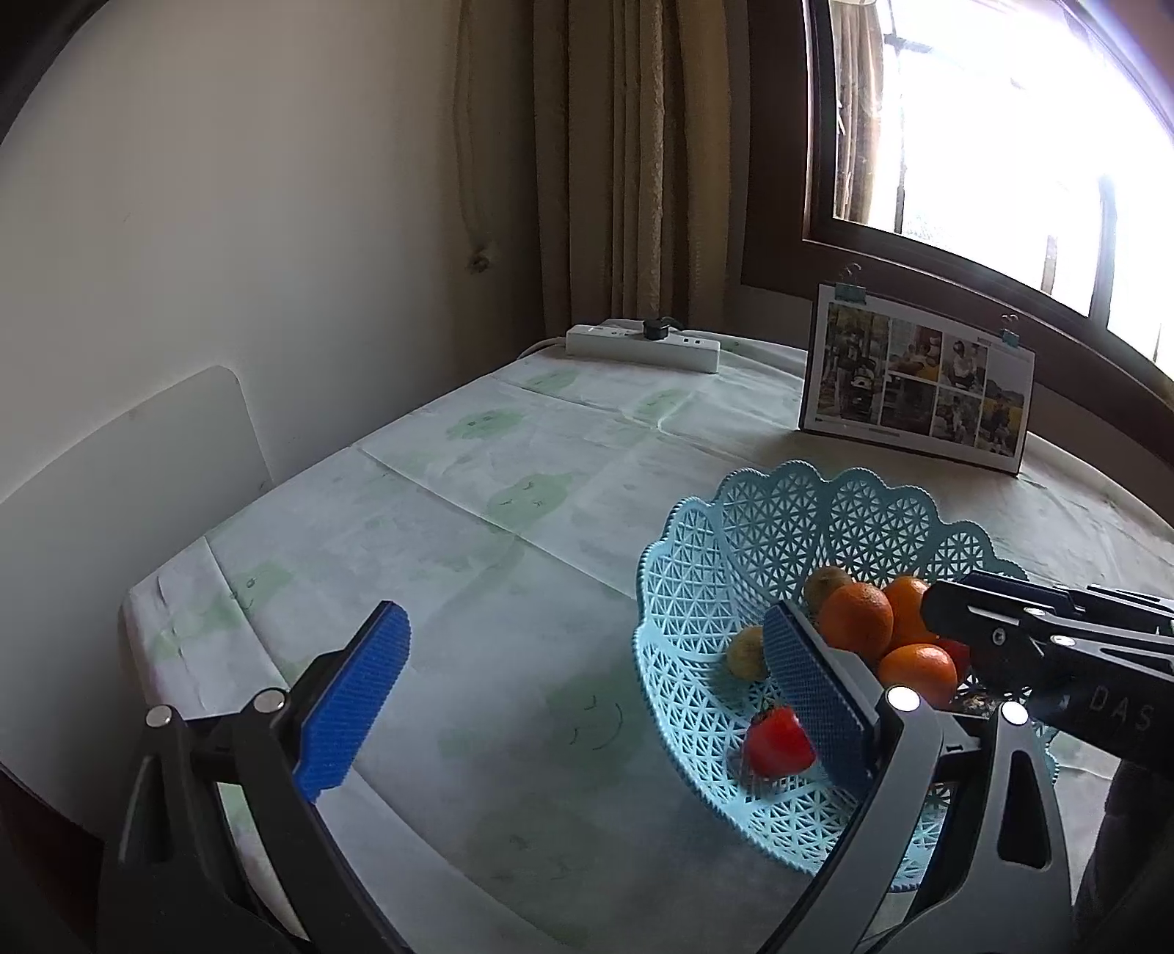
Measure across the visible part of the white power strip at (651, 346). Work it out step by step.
Actual size ≈ 19.0 cm
Edge pixels: (565, 336), (719, 355)
Size in pixels = √((719 − 565)² + (355 − 336)²) = 155 px
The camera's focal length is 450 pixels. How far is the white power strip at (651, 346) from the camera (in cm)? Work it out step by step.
Distance = focal length × actual size / size in pixels = 450 × 19.0 / 155 = 55.2 cm
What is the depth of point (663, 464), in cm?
33.9
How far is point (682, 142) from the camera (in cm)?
62.3
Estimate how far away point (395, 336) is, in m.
0.676
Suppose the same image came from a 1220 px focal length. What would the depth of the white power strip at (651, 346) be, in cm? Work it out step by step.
Distance = focal length × actual size / size in pixels = 1220 × 19.0 / 155 = 149.5 cm
